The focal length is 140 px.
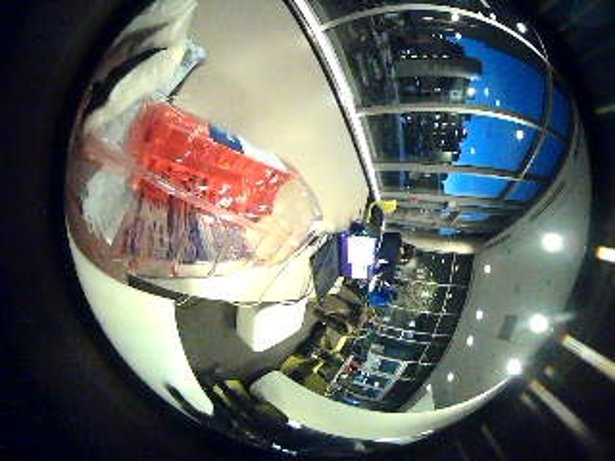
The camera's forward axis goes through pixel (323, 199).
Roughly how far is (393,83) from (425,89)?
0.647m

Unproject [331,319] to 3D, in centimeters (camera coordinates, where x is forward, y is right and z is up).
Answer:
(145.7, 4.8, -161.7)

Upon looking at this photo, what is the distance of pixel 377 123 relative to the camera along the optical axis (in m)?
2.921

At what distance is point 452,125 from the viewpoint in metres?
2.266

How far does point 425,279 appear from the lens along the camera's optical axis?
15.343 feet

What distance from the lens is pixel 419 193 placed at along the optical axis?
3418 mm

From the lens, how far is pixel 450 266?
438.0cm

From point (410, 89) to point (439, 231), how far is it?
4220mm

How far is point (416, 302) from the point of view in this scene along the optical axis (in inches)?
171.45

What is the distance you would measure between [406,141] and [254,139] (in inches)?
170.19

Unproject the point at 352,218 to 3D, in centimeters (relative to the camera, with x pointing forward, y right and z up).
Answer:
(106.3, 18.6, -18.9)

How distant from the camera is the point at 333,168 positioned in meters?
0.759

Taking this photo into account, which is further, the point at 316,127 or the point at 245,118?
the point at 316,127

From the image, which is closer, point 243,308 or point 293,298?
point 293,298

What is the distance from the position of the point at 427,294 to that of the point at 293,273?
6830mm

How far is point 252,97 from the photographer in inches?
12.86

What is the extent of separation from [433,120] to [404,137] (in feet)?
3.795

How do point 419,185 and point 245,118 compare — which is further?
point 419,185

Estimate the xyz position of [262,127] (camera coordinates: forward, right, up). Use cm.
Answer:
(37.2, -18.7, 18.6)

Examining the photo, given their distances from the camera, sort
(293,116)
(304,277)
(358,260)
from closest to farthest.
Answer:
(293,116)
(304,277)
(358,260)

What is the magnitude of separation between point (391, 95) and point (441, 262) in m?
6.444

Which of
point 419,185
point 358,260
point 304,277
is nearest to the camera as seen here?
point 304,277

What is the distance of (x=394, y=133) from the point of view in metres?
3.941
